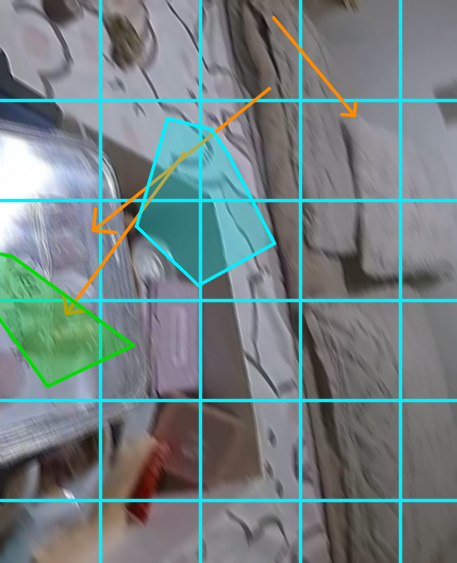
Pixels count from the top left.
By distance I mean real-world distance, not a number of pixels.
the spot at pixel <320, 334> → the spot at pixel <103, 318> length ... 32.8 inches
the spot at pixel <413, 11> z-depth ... 50.5 inches
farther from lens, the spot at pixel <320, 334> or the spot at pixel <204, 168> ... The spot at pixel <320, 334>
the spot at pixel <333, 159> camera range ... 40.6 inches
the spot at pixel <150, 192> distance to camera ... 15.0 inches
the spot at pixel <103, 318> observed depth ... 4.5 inches
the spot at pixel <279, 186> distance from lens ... 37.9 inches
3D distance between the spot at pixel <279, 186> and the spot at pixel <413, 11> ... 36.3 inches
